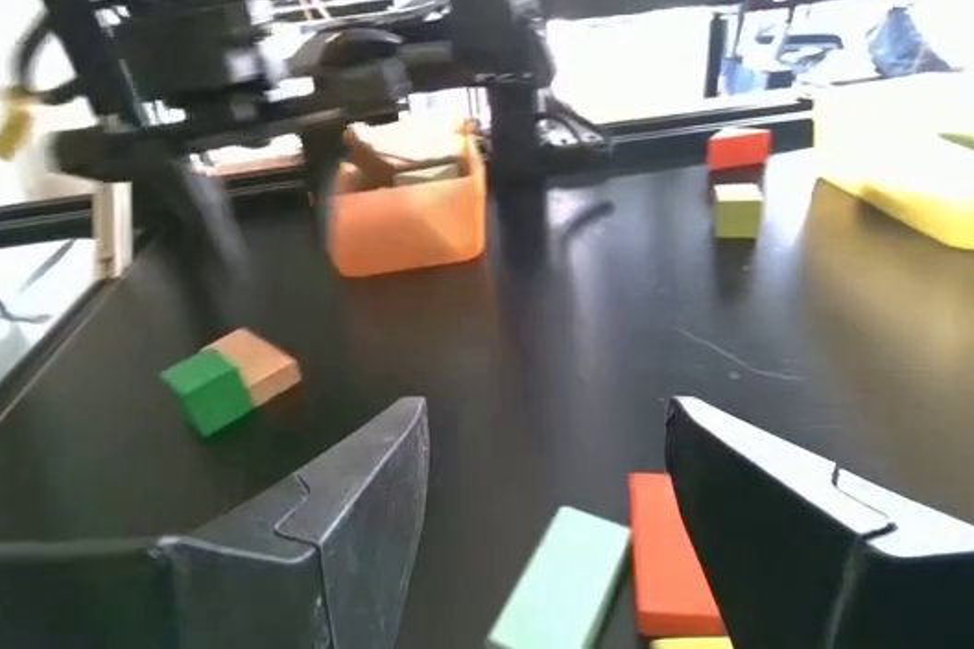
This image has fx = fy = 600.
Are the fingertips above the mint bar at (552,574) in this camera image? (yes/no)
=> Yes.
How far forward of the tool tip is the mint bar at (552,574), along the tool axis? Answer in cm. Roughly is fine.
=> The mint bar at (552,574) is 7 cm ahead.
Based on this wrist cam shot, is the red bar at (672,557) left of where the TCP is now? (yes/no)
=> No
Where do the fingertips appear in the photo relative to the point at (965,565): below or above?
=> The fingertips appear above the point at (965,565) in the photo.
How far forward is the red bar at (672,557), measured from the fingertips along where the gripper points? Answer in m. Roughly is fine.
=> 0.07 m in the pointing direction.
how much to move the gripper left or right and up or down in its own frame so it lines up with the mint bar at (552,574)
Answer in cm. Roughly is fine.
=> It's 1 cm right and 10 cm down in the gripper's frame.
